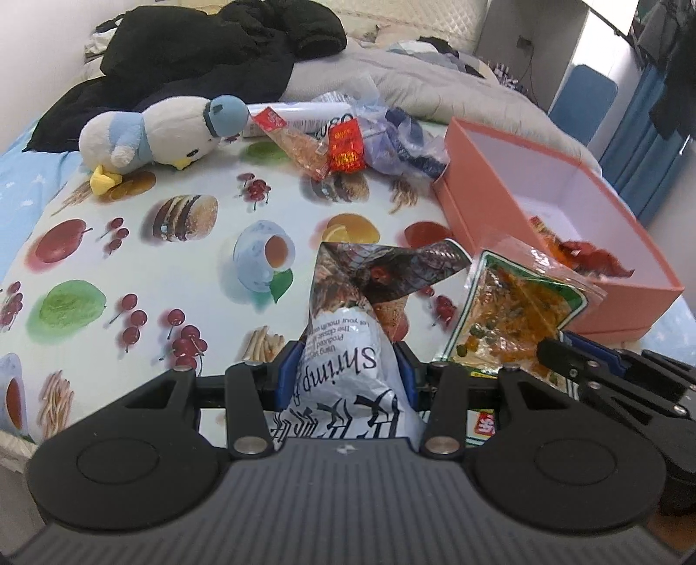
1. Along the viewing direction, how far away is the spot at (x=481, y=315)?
8.4 in
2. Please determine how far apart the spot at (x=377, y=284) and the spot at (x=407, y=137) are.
15.9 in
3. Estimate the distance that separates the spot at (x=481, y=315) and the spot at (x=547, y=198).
19.2 in
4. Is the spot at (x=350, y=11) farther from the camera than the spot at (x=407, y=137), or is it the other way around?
the spot at (x=350, y=11)
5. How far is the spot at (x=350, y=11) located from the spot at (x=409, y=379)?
77.6 in
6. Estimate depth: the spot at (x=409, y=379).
4.1 in
